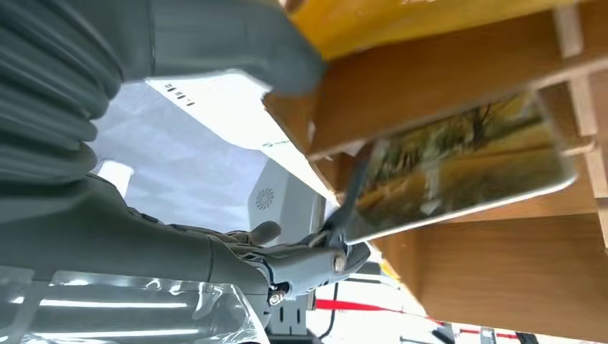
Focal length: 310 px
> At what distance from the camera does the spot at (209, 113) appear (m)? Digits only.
0.214
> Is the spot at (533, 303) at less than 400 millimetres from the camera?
yes
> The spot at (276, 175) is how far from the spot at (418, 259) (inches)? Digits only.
41.8
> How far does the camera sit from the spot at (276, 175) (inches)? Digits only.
49.5
